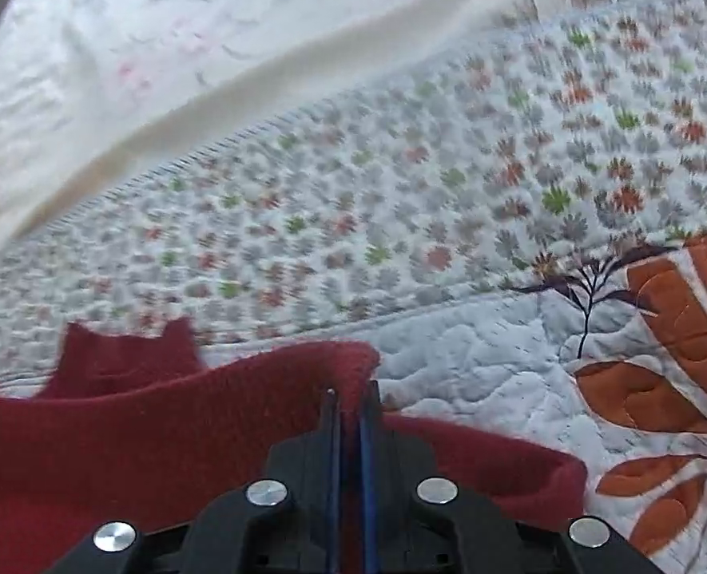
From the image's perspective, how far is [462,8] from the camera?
29.5 centimetres

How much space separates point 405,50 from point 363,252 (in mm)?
149

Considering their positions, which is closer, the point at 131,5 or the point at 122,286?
the point at 122,286

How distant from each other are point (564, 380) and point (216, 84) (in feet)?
1.155

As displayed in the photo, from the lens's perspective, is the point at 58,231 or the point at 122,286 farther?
the point at 58,231

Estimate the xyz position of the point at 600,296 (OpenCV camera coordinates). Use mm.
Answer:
(107, 5, 195)

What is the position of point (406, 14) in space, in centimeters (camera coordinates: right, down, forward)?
(3.9, -19.8, 31.8)

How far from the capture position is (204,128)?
1.191ft

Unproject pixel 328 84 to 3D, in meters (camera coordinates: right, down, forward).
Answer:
(-0.017, -0.143, 0.326)

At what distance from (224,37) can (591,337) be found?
1.349 feet

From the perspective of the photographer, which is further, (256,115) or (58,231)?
(58,231)

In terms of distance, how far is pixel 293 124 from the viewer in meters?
0.325

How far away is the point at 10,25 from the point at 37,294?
2.799 feet

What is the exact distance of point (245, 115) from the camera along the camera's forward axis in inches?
13.73

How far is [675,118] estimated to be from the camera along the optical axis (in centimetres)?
19.8

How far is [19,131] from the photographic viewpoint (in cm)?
56.6

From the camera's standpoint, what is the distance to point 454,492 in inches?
3.16

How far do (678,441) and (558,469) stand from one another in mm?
52

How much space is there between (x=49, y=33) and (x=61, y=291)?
1.951 ft

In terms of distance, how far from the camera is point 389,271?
25.7cm

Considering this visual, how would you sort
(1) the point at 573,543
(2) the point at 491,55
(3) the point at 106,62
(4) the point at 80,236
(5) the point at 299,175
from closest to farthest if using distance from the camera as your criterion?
1. (1) the point at 573,543
2. (2) the point at 491,55
3. (5) the point at 299,175
4. (4) the point at 80,236
5. (3) the point at 106,62

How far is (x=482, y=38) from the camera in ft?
0.906

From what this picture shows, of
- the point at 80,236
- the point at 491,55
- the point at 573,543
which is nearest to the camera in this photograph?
the point at 573,543
